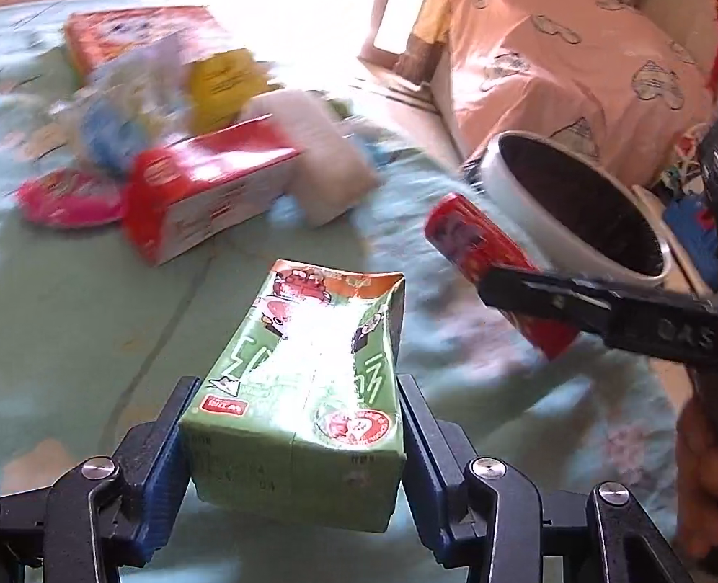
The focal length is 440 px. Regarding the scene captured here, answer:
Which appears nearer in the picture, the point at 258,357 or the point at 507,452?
the point at 258,357

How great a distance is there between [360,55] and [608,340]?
2366 millimetres

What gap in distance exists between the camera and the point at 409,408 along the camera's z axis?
10.3 cm

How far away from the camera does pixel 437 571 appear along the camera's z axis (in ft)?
0.45

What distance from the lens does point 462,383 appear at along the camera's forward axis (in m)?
0.20

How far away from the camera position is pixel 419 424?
96mm

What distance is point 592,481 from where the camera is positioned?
0.19m

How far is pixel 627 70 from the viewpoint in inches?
44.95

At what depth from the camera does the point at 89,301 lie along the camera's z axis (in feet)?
0.55

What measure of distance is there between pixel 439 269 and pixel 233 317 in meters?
0.12

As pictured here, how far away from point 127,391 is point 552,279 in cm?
17.4

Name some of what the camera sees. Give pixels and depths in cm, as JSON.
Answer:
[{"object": "green carton", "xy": [306, 383], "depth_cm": 10.2}]

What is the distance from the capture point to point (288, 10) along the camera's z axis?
2.62 metres

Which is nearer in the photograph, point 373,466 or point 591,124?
point 373,466

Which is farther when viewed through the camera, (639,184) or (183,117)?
(639,184)

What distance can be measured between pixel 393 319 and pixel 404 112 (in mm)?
1820

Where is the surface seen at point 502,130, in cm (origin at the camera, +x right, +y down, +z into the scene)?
(42.6, -45.4, 117.9)

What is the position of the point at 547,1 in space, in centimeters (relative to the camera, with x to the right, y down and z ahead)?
(77.5, -108.3, 133.9)
